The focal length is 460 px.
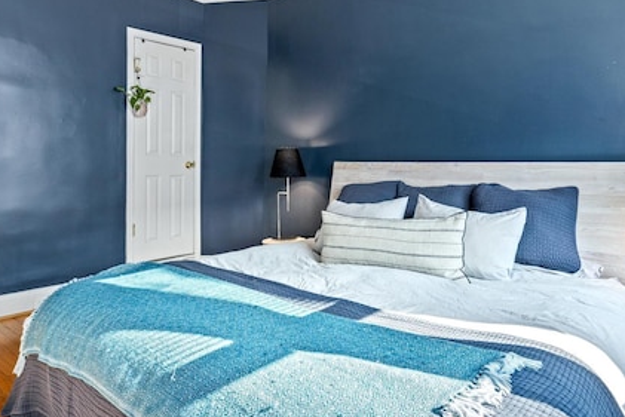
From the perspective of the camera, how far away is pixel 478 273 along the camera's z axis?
7.29 feet

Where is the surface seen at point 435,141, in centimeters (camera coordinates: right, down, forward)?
(89, -49, 328)

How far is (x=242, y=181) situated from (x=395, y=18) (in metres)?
2.14

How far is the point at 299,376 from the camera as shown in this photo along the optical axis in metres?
1.09

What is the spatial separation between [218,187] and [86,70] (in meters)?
1.61

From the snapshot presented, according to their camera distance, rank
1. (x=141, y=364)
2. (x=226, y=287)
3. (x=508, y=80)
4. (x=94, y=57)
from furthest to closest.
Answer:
(x=94, y=57) > (x=508, y=80) > (x=226, y=287) > (x=141, y=364)

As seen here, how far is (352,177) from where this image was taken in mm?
3621

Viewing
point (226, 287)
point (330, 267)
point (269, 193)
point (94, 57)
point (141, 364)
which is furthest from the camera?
point (269, 193)

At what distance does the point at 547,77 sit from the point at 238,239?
3100 mm

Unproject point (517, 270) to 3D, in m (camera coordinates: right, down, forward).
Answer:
(1.03, 0.31, 2.33)

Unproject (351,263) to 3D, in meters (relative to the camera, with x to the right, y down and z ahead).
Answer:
(0.20, 0.28, 2.40)

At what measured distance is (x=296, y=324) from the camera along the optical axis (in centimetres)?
142

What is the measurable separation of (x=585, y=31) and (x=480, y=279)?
5.39 ft

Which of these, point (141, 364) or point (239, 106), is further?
point (239, 106)

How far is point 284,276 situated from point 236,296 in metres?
0.46

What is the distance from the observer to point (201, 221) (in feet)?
15.0

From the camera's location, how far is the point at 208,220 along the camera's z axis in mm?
4620

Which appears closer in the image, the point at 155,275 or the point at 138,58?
the point at 155,275

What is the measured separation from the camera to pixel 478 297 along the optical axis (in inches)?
74.5

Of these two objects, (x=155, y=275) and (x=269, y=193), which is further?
(x=269, y=193)

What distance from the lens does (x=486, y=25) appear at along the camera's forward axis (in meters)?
2.98

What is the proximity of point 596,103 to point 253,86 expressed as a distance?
295cm

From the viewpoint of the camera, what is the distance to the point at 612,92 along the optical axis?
2548 millimetres
